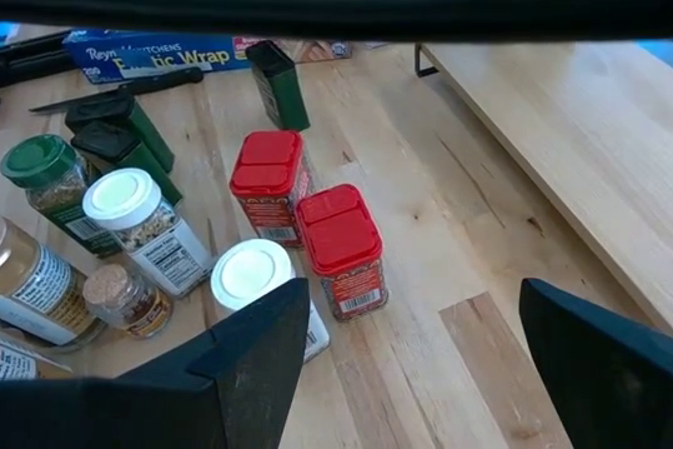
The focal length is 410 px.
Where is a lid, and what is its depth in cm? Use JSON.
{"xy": [122, 198], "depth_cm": 26.0}
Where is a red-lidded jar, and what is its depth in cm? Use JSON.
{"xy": [341, 237], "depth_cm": 26.1}
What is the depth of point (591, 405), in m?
0.08
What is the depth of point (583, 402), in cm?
7.8
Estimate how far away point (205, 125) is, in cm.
46.3
